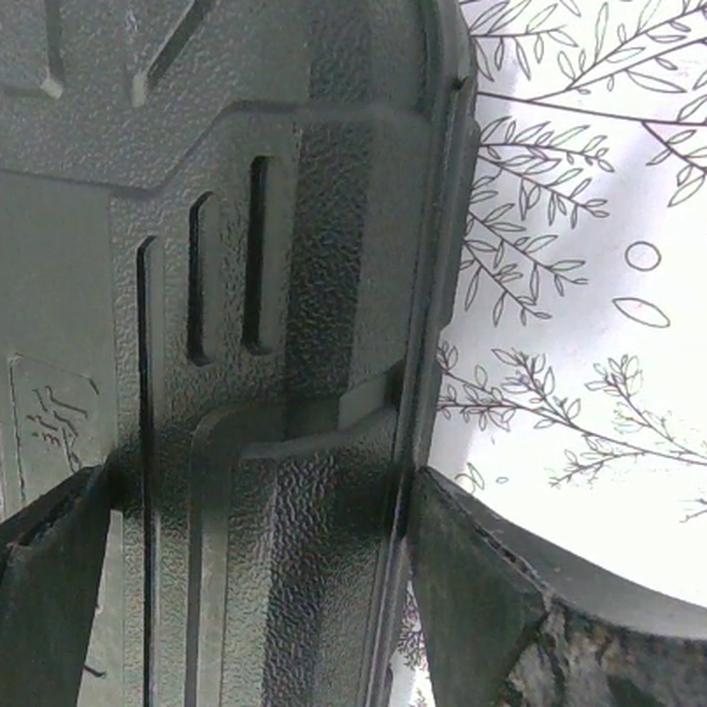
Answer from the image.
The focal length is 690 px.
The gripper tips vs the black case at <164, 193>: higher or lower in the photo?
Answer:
lower
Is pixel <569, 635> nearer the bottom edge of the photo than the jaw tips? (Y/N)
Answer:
Y
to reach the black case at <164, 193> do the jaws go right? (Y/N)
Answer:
N
